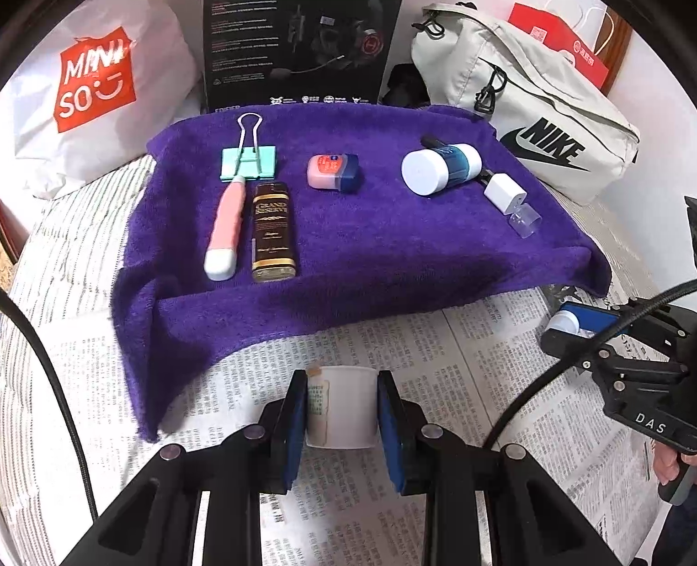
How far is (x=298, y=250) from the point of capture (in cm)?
16.2

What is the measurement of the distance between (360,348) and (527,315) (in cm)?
12.6

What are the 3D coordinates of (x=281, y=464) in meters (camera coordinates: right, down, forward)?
(-0.018, 0.049, 0.064)

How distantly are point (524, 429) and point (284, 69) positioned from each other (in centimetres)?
38.1

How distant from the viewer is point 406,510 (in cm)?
9.4

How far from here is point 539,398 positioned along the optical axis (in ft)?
0.44

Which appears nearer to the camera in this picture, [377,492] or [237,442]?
[237,442]

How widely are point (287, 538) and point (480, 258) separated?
16.4 centimetres

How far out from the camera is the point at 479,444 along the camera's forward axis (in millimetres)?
115

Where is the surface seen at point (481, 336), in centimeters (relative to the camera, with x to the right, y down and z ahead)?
(8.1, 3.1, 15.3)

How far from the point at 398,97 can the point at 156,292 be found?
15.53 inches

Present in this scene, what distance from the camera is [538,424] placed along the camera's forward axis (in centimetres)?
12.3

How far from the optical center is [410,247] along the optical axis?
17.7cm

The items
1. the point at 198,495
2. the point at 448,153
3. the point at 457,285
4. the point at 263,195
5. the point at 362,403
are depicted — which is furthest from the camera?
the point at 448,153

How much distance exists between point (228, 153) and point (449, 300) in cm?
18.7

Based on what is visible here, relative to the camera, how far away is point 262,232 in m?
0.15

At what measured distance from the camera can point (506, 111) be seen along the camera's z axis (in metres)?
0.25

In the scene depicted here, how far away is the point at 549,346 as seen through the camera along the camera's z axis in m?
0.15

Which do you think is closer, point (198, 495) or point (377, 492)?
point (198, 495)

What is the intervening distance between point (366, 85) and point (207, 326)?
32.9 centimetres

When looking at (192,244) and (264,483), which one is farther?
(192,244)

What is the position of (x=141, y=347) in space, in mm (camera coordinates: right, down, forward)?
(-76, 22, 81)

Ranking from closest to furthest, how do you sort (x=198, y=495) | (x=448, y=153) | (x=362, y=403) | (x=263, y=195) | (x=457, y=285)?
(x=198, y=495), (x=362, y=403), (x=457, y=285), (x=263, y=195), (x=448, y=153)
